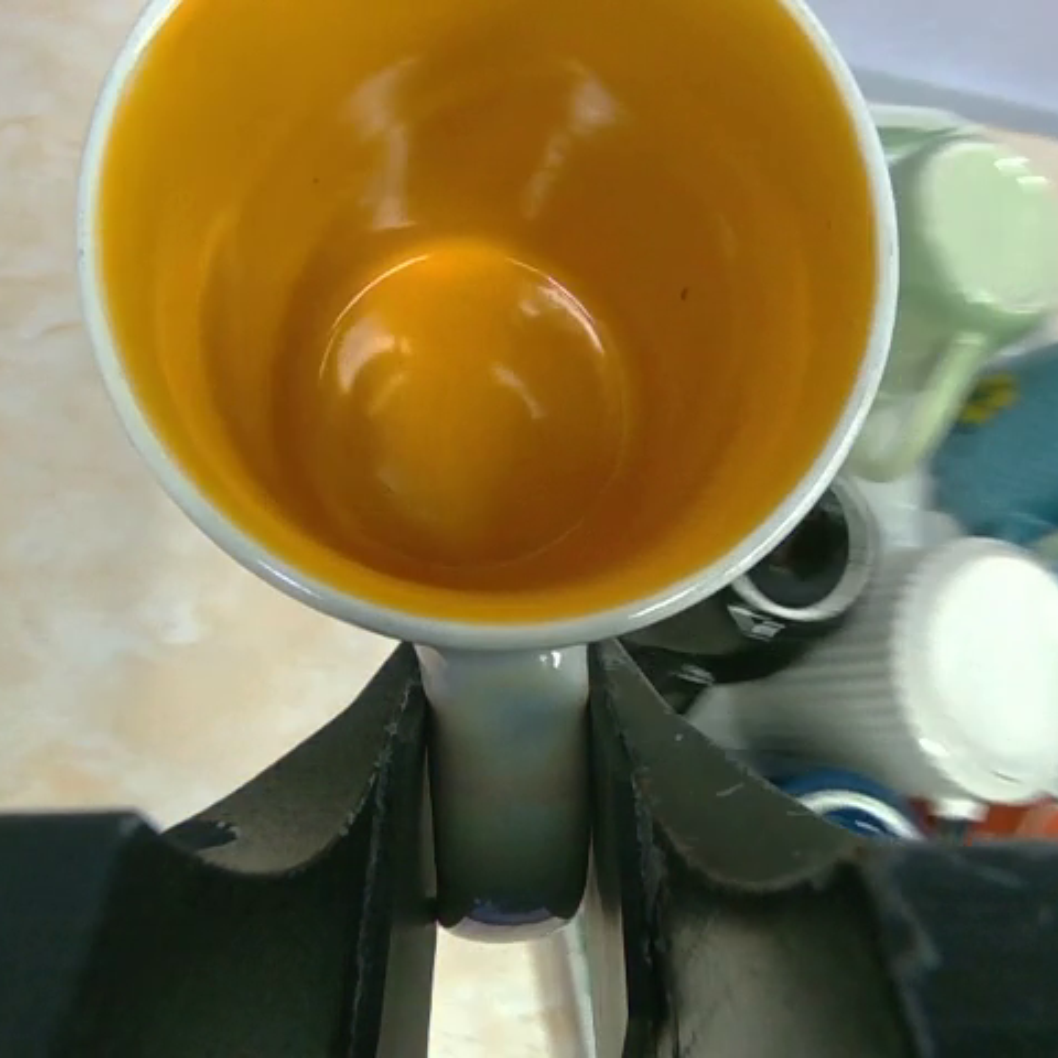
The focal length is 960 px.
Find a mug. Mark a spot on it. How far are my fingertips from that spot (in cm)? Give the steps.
Where the fingertips would meet: at (511, 653), depth ≈ 14.9 cm
Mug: at (492, 285), depth ≈ 15.0 cm
Ahead = object depth - fingertip depth = 15.0 - 14.9 = 0.1 cm
Right of the fingertips ≈ -0.3 cm
Down from the fingertips ≈ -5.8 cm
Straight-line distance = sqrt(ahead^2 + right^2 + down^2) = sqrt(0.1^2 + (-0.3)^2 + (-5.8)^2) = 5.8 cm
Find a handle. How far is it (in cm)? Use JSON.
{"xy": [505, 695], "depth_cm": 11.4}
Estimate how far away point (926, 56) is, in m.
0.485
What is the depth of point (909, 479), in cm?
42.7
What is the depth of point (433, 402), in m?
0.148
